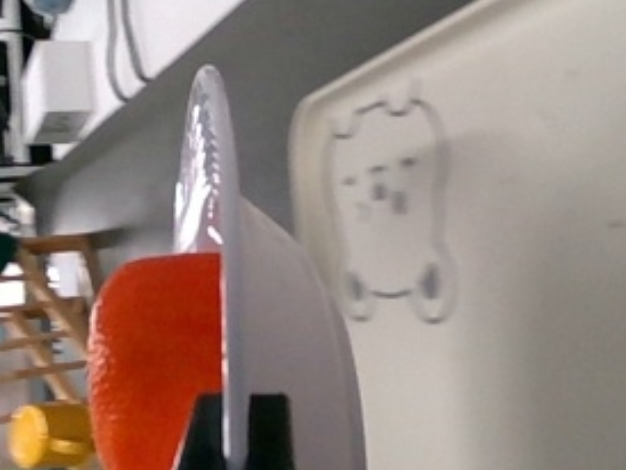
> How far away from the viewer does pixel (405, 80) sit?
Its depth is about 0.373 m.
> What depth does the camera see pixel (62, 450) at?
Looks like 0.967 m.
> Next, the distance between pixel (405, 80) and pixel (170, 350).
roughly 0.201 m
> Tell which is farther away: pixel (183, 279) or pixel (398, 334).
Pixel (398, 334) is more distant.
